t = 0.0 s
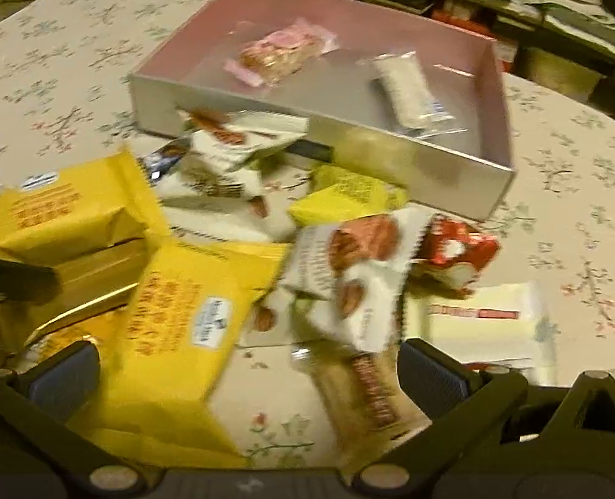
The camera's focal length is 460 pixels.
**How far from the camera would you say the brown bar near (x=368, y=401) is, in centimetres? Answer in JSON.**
{"result_cm": 18.6}

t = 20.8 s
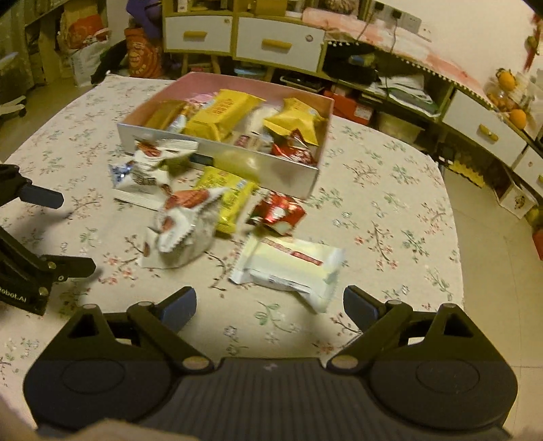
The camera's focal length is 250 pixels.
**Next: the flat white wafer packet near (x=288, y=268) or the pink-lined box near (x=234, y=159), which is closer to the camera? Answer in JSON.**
{"result": "flat white wafer packet"}

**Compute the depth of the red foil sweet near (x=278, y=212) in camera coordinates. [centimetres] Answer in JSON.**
{"result_cm": 20.7}

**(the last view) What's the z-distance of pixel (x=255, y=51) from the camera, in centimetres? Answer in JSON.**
{"result_cm": 87.8}

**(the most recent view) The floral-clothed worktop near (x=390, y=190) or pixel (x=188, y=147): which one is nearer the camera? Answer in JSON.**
{"result": "pixel (x=188, y=147)"}

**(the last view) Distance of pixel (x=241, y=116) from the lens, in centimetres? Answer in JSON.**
{"result_cm": 30.8}

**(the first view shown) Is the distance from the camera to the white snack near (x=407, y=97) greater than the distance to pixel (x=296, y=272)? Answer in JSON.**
{"result": true}

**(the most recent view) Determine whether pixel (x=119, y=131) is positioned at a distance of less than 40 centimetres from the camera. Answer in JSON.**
{"result": true}

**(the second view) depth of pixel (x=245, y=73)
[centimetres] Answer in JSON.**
{"result_cm": 100.3}

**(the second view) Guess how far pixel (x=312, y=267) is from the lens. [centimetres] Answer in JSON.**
{"result_cm": 21.4}

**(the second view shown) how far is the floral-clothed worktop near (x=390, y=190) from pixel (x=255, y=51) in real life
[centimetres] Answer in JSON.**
{"result_cm": 93.9}

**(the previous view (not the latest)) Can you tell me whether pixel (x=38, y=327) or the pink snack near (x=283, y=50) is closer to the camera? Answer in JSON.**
{"result": "pixel (x=38, y=327)"}

